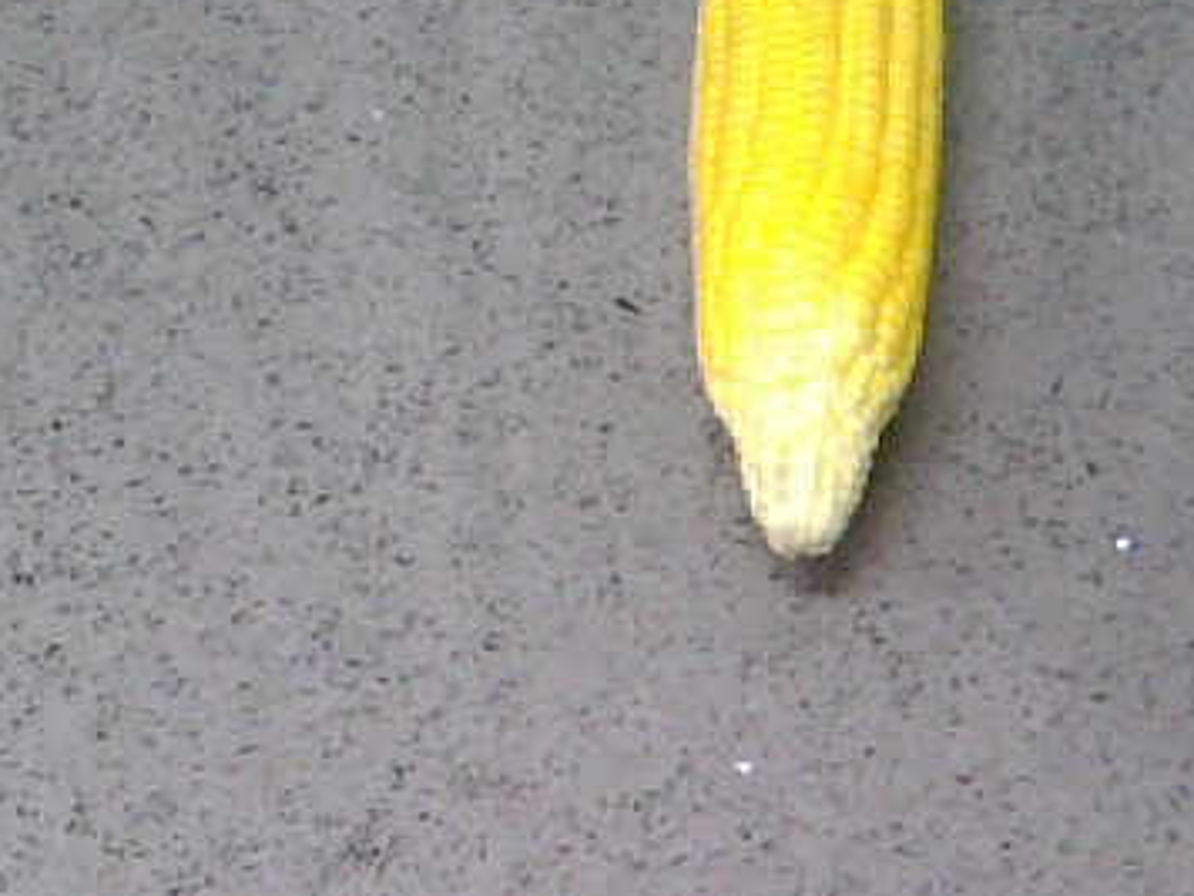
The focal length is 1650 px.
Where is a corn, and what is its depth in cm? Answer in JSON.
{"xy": [820, 35], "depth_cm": 32.5}
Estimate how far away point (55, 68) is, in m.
0.39
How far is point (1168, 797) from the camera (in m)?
0.28
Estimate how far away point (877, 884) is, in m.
0.28
